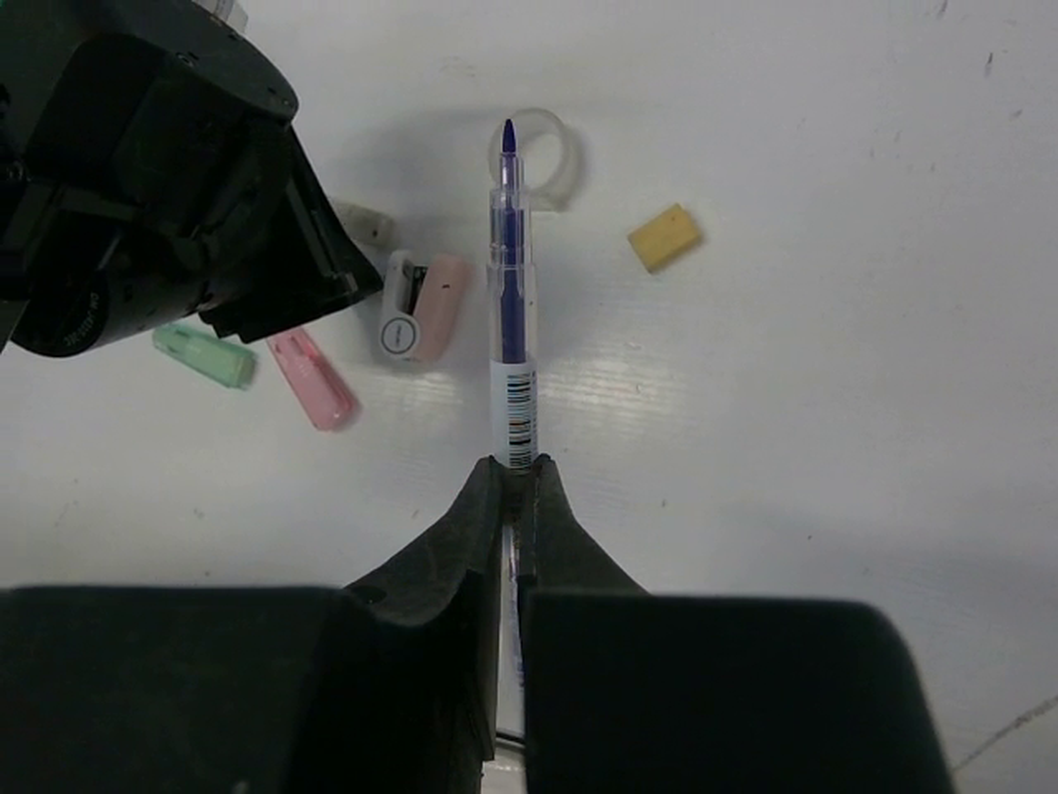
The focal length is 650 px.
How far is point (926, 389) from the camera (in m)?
0.308
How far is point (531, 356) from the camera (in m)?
0.139
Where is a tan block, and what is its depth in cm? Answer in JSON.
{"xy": [663, 237], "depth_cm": 34.1}
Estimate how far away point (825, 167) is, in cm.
33.0
